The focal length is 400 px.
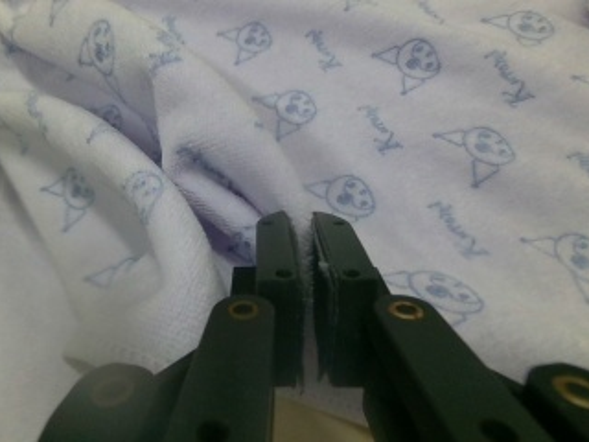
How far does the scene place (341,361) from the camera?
79 mm

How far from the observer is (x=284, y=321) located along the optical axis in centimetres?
7.9

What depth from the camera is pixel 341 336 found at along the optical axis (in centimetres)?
7.9

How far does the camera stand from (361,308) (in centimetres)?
7.9

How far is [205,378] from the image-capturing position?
0.055m

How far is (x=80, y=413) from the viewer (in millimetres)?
50

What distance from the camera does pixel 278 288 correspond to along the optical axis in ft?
0.257
